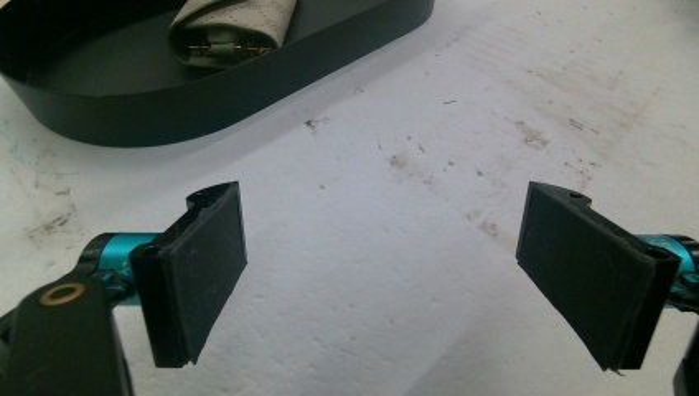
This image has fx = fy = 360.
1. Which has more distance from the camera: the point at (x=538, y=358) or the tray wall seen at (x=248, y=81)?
The tray wall seen at (x=248, y=81)
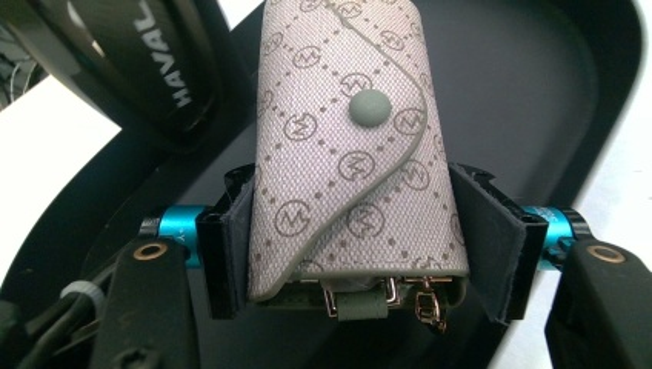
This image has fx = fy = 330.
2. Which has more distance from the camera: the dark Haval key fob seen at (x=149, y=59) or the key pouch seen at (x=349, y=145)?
The dark Haval key fob
